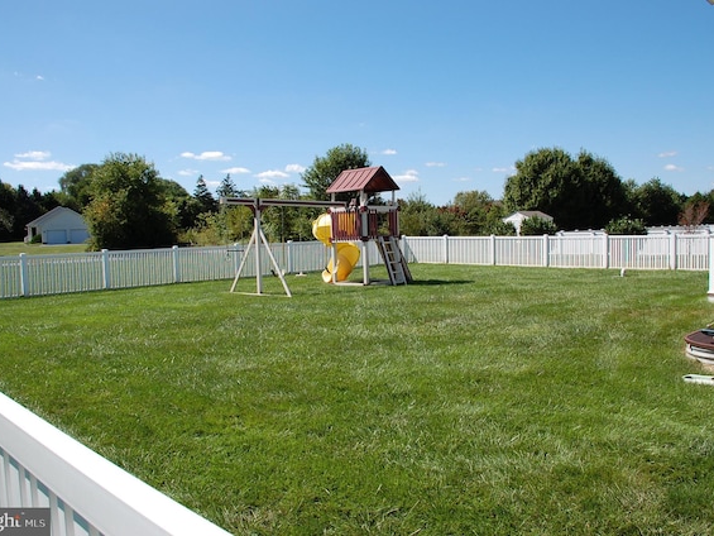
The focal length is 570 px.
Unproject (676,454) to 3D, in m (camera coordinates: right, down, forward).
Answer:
(1.92, 1.12, 3.39)

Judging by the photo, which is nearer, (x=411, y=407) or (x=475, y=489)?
(x=475, y=489)

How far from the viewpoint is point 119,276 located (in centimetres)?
1496

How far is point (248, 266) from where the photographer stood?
18021 millimetres

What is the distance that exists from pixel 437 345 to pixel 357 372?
150cm

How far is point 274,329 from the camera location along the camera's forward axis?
7.95m

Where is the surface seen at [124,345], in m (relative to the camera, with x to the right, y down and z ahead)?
(-2.82, 0.94, 7.00)

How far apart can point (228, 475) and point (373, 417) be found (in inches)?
48.4

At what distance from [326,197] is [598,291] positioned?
26.3m

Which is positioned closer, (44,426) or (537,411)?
(44,426)

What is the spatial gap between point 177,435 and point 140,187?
26.9 m

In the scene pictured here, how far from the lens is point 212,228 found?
2902 centimetres

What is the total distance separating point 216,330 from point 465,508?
5.75 meters

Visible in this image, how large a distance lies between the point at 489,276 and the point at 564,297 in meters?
5.15

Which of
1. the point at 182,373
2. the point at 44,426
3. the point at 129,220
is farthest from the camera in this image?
the point at 129,220

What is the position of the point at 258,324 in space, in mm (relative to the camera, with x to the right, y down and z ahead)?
(-1449, 827, 8435)

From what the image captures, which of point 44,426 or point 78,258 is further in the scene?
point 78,258

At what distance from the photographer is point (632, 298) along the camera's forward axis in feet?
34.1

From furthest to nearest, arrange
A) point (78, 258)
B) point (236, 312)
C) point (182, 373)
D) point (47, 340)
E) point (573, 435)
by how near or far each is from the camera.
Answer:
1. point (78, 258)
2. point (236, 312)
3. point (47, 340)
4. point (182, 373)
5. point (573, 435)

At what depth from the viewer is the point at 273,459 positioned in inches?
137

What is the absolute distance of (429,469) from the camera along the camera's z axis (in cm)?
327

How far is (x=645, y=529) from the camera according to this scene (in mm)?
2600

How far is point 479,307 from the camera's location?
9.63m
